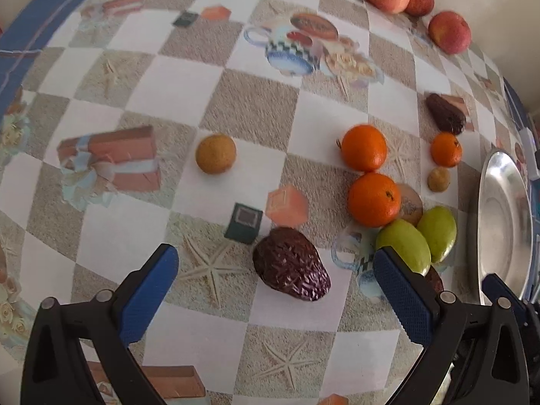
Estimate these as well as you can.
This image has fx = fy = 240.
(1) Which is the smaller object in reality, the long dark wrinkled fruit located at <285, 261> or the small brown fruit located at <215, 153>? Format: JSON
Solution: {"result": "small brown fruit"}
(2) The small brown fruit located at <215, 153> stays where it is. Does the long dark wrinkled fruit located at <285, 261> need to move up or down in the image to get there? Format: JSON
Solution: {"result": "up"}
